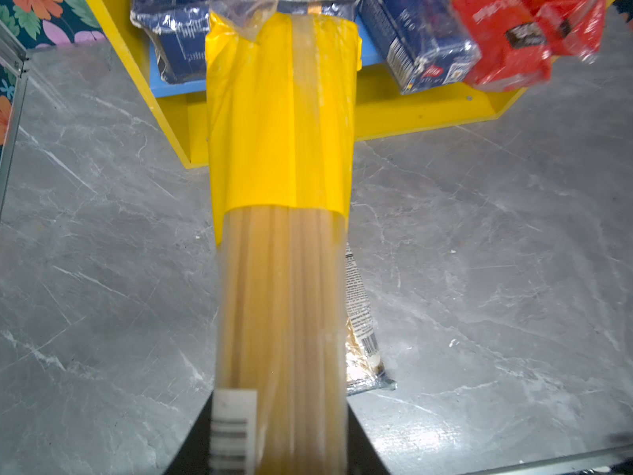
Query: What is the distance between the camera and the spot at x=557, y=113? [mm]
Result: Estimated at 495 mm.
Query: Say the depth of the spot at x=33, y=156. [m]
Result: The depth is 0.373 m.
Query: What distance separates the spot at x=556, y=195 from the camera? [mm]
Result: The spot at x=556, y=195 sits about 445 mm away.
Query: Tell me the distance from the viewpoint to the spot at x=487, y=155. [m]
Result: About 0.457 m.
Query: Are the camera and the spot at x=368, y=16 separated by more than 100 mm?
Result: yes
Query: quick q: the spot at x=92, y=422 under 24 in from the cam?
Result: yes
